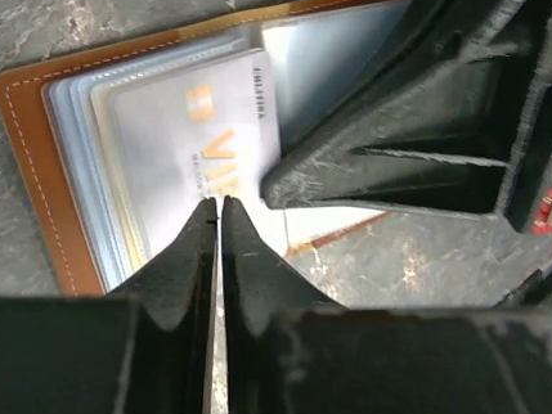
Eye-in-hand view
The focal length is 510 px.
[request] aligned with the brown card holder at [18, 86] within 0.03 meters? Yes or no?
[reply] No.
[request] From fingertips to the pale credit card at [196, 126], what's the distance? [meters] Round it.
[reply] 0.03 meters.
